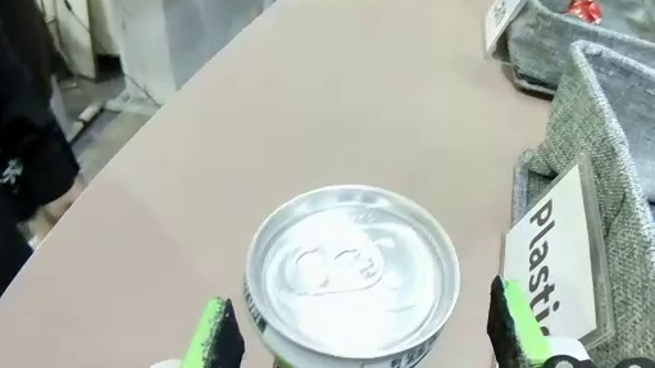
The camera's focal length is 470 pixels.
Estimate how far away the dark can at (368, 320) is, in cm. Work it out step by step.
Actual span ~ 4.4 cm
Edge pixels: (256, 324), (446, 318)
Span in the image = sqrt((446 - 256)**2 + (324 - 318)**2) = 190 px
Distance from the camera = focal length * actual span / span in the image = 470 * 4.4 / 190 = 10.9 cm
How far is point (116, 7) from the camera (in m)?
1.60
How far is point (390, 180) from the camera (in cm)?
32.8
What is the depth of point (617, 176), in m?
0.17
